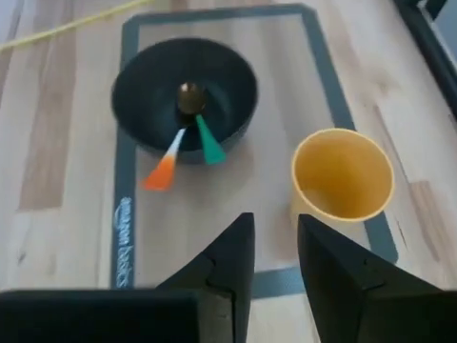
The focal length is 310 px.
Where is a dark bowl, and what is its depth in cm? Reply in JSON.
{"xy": [184, 60], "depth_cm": 35.5}
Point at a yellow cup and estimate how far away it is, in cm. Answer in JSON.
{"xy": [340, 165], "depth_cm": 29.1}
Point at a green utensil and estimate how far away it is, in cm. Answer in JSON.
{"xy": [211, 148], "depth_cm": 27.3}
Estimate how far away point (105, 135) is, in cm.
37.0
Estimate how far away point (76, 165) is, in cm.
35.2
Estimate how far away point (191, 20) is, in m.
0.459
